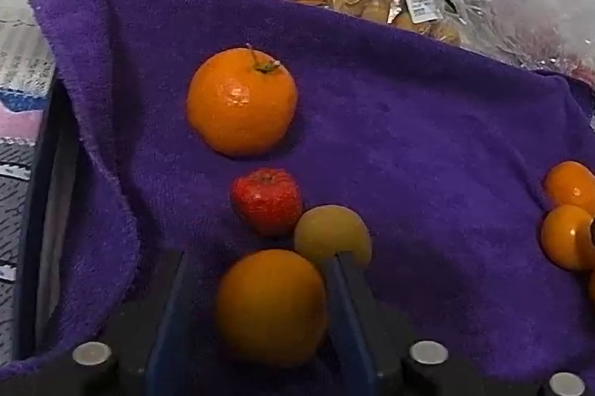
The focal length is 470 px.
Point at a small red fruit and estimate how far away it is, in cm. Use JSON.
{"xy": [265, 201], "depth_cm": 15.2}
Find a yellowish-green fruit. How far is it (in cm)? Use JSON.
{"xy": [333, 235], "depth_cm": 14.9}
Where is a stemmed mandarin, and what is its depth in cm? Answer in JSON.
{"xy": [242, 101], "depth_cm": 16.8}
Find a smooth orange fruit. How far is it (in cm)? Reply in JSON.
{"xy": [271, 308], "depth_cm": 11.2}
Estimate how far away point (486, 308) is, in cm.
17.3
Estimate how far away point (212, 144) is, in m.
0.18
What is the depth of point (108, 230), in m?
0.13
